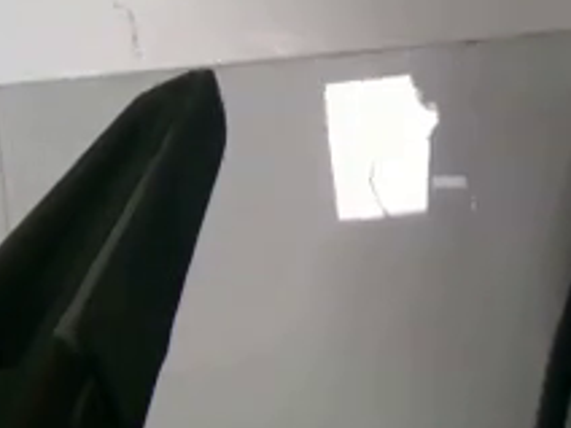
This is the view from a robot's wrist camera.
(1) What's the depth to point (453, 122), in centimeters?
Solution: Point (453, 122) sits about 60.7 cm away.
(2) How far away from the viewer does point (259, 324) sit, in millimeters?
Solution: Somewhere near 672 mm.
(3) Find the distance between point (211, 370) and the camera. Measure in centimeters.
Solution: Approximately 68.7 cm.
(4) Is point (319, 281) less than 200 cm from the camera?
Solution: yes
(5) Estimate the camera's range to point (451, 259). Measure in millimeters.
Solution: Approximately 631 mm.
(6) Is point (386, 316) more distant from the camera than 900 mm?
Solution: no
